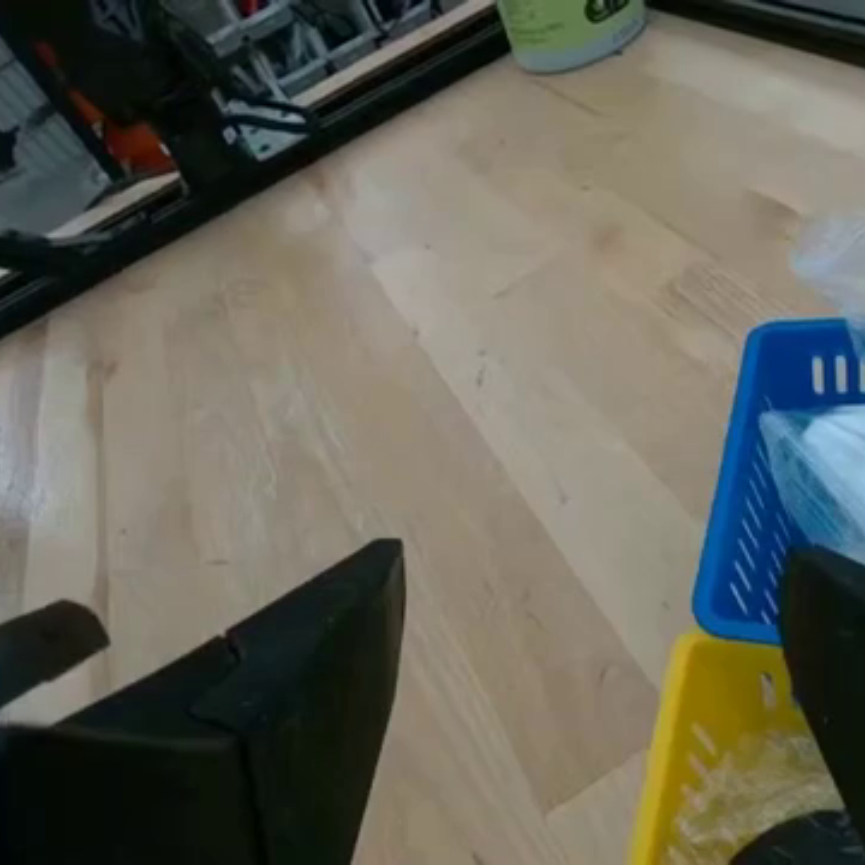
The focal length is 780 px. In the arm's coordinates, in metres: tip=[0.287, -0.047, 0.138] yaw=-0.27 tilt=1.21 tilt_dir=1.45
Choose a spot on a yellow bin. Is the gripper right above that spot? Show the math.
Yellow bin: pixel (724, 719)
Spot straight below the gripper: (711, 805)
Error right in the picture ≈ 0.006 m
Error up in the picture ≈ 0.019 m
Picture right, in the arm's axes = (cos(yaw), sin(yaw)) = (cos(-0.27), sin(-0.27)) = (0.964, -0.267)
Picture up, in the arm's axes = (-sin(yaw), cos(yaw)) = (0.267, 0.964)
Move = error right · picture right + error up · picture up = 0.006 · (0.964, -0.267) + 0.019 · (0.267, 0.964) = (0.011, 0.017) m
New position = tip + move = (0.287, -0.047) + (0.011, 0.017) = (0.298, -0.030) m
Length of the move = √(0.011² + 0.017²) = 0.02025 m
Lined up (within 0.02 m)? 0.02025 ≥ 0.02, so no
